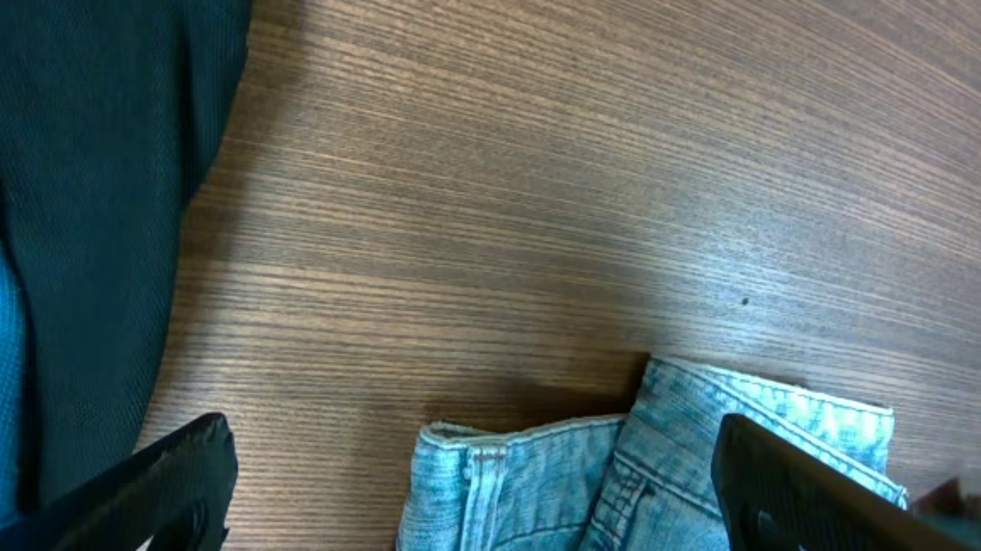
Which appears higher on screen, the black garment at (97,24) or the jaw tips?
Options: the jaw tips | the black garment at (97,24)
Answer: the black garment at (97,24)
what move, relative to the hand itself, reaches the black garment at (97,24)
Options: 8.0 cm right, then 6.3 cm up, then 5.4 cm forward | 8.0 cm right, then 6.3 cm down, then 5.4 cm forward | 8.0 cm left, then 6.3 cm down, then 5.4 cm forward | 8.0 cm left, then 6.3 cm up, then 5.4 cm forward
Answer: 8.0 cm left, then 6.3 cm up, then 5.4 cm forward
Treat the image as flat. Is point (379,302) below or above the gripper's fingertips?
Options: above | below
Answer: above
